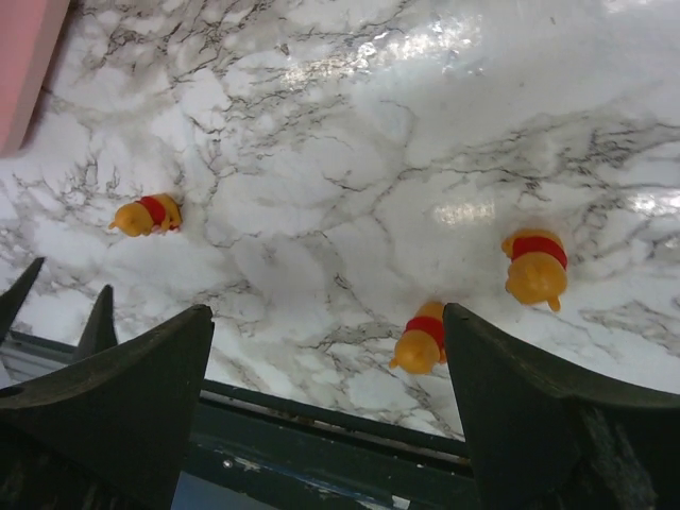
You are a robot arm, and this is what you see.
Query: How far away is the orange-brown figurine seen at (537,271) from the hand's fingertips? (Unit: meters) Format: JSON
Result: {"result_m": 0.101}
